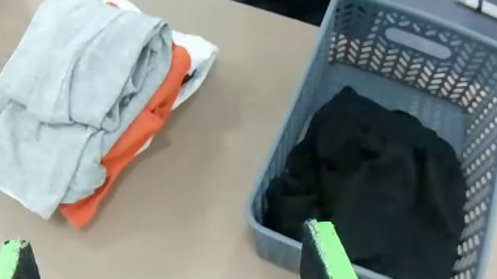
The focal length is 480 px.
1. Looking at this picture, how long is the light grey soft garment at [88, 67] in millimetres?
240 millimeters
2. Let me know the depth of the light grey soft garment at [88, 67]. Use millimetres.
491 millimeters
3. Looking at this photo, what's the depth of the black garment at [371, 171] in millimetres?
463 millimeters
